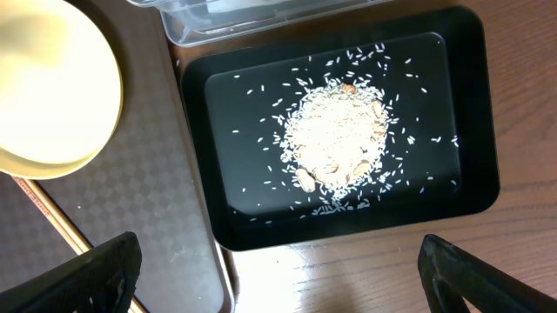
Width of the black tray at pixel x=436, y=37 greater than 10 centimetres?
Yep

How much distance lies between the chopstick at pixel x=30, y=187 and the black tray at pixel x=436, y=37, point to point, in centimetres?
46.1 centimetres

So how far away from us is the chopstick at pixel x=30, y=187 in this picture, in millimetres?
312 millimetres

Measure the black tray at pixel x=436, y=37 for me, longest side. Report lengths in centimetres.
27.8 centimetres

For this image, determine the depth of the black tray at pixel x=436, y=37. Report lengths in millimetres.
278 millimetres

